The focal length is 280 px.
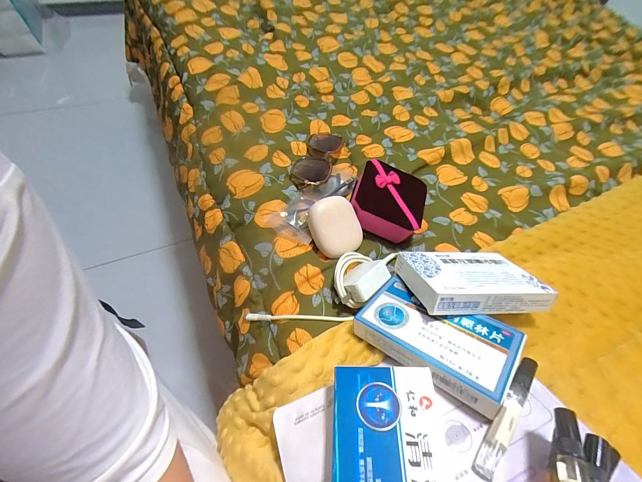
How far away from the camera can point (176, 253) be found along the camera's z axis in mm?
863

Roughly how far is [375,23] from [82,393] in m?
0.951

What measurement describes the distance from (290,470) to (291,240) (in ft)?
0.766

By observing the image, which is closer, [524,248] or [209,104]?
[524,248]

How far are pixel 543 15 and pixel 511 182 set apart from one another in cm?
79.0

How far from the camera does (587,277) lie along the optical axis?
347 mm

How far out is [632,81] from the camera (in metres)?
0.711

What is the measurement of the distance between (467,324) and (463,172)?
0.292 m

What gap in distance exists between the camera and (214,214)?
413 mm

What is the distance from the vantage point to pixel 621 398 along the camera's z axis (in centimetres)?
23.4

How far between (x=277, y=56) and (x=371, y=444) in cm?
68.3

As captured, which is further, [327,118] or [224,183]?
[327,118]

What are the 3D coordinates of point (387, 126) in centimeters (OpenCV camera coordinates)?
(12.3, -21.2, 52.7)

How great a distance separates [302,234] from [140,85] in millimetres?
1200

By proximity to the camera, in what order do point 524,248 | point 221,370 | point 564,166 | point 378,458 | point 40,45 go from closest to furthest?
1. point 378,458
2. point 524,248
3. point 564,166
4. point 221,370
5. point 40,45

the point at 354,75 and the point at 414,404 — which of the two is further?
the point at 354,75

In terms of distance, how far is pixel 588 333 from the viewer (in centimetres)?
31.2

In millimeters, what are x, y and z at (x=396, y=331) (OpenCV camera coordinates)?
(73, 86, 273)

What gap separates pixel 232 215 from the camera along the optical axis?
40.2cm

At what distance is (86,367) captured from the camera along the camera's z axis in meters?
0.156

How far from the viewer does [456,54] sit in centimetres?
69.8

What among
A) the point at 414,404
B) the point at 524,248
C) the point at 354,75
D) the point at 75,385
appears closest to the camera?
the point at 75,385

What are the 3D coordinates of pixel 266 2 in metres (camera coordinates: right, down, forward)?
(-0.132, -0.575, 0.686)
